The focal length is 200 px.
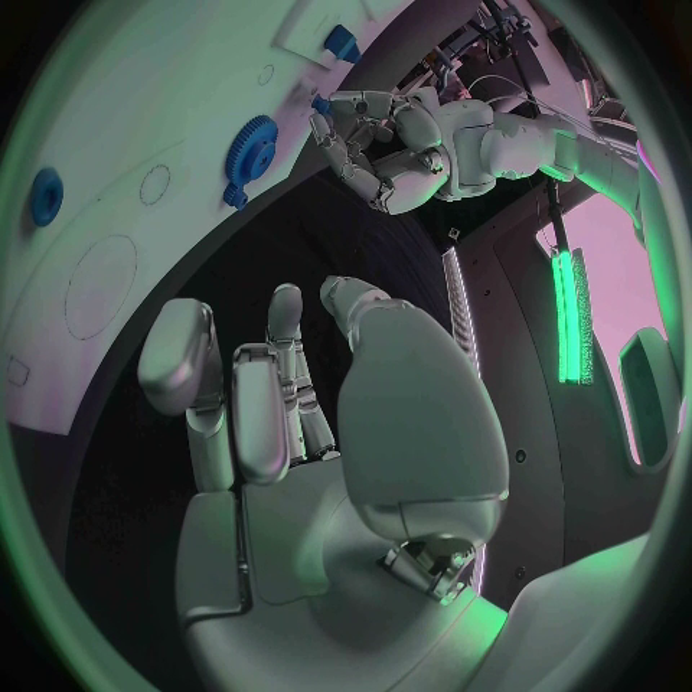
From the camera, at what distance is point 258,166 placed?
144mm

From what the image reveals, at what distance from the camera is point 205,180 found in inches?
4.54

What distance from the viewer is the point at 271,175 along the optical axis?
0.230 m

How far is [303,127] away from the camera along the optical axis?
7.93 inches

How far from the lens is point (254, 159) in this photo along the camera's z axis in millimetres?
132

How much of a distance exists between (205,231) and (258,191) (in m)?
0.105

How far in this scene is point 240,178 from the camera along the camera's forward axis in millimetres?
142

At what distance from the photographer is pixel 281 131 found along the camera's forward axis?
167 millimetres

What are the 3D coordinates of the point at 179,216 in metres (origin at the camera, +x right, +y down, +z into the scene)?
(-0.132, -0.084, 0.113)

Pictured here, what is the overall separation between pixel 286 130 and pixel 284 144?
0.027 m

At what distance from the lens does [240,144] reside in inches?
4.50

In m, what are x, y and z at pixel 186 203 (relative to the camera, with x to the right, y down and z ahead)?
(-0.125, -0.091, 0.112)

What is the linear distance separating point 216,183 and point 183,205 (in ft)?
0.125
